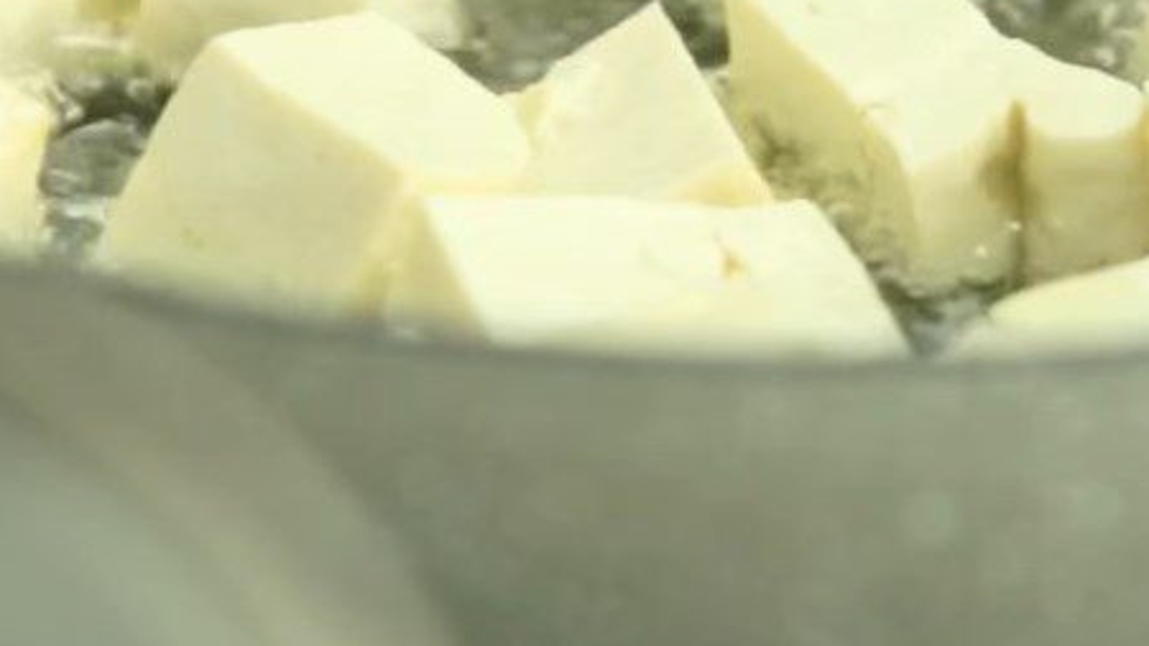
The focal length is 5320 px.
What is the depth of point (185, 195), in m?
0.412
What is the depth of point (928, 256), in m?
0.425
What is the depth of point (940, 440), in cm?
32.0
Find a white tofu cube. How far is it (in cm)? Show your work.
Location: (642, 274)
Edges: (407, 259), (877, 294)
Size in pixels = √((877 - 407)² + (294 - 259)²) = 471 px
Actual size ≈ 3.4 cm
Depth = focal length × actual size / size in pixels = 5320 × 3.4 / 471 = 38.4 cm
